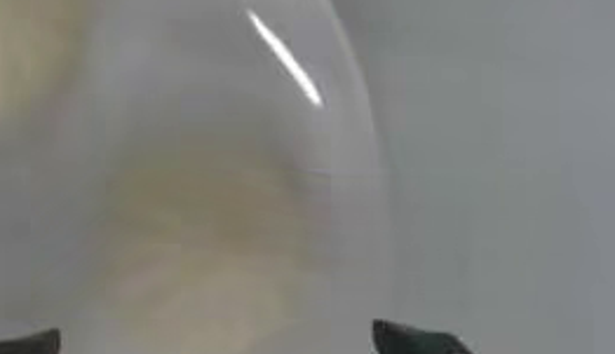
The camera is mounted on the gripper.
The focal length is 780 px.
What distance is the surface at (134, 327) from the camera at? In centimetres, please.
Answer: 27.9
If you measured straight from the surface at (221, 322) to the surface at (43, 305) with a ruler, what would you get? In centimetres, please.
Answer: 6.9
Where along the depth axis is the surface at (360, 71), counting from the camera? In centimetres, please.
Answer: 33.4
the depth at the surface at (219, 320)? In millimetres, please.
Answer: 295
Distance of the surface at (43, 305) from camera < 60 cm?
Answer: yes
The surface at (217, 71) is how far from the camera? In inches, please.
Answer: 11.5
